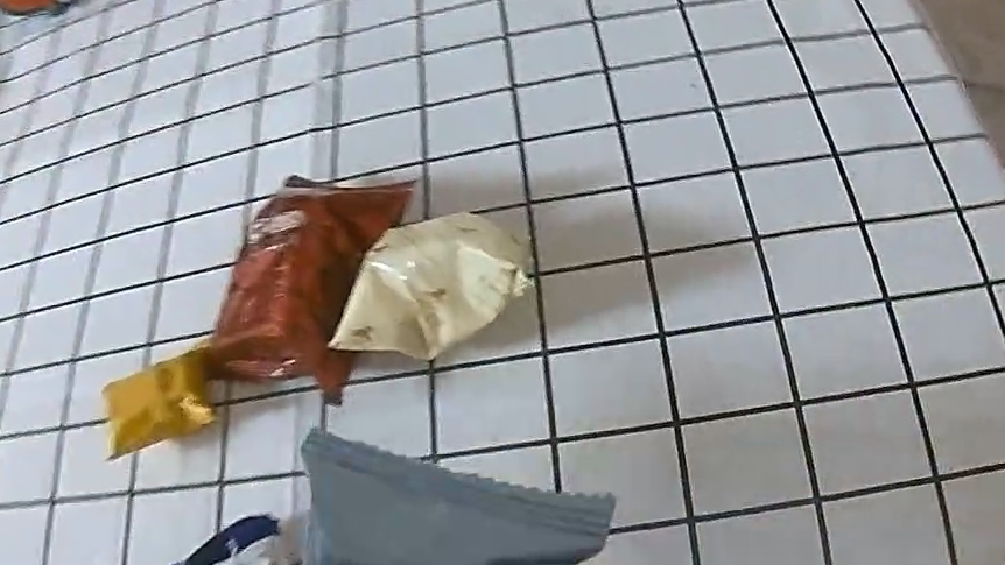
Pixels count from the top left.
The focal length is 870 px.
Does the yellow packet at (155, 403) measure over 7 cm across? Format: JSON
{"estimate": false}
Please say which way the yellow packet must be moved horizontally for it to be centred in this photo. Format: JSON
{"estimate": "right"}
